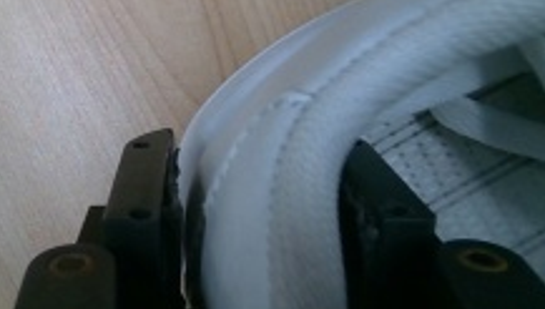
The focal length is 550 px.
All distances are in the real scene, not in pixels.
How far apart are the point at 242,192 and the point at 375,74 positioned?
0.025m

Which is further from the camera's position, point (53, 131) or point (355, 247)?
point (53, 131)

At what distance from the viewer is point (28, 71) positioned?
0.144 meters

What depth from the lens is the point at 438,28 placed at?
78 millimetres

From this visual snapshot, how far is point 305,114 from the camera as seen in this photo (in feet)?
0.264

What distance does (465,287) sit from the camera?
2.64 inches

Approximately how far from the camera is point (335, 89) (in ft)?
0.264

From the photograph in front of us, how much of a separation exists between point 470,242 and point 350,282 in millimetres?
17

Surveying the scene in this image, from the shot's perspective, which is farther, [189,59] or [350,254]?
[189,59]

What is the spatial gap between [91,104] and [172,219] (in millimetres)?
80

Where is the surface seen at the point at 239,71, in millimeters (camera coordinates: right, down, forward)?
(-9, -22, 147)

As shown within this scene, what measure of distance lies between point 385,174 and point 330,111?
1.4cm

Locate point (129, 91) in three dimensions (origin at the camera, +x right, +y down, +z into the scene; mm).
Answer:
(-40, -18, 148)

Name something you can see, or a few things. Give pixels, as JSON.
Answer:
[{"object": "white sneaker", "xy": [468, 86]}]

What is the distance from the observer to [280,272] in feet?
0.243

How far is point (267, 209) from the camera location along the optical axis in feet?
0.252

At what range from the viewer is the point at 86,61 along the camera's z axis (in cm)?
14.5
